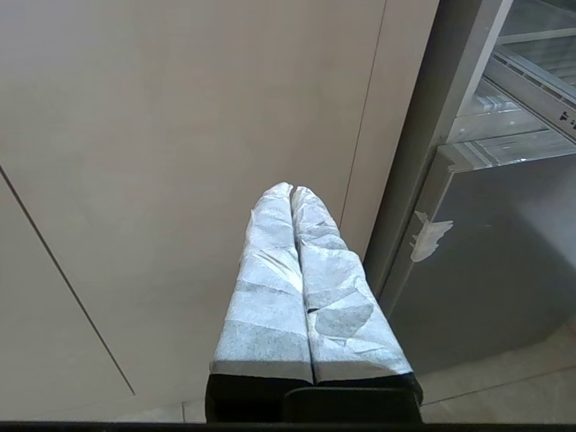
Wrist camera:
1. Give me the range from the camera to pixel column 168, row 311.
About 29.3 inches
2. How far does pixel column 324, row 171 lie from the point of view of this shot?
About 23.1 inches
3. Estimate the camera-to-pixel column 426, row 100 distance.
About 21.9 inches
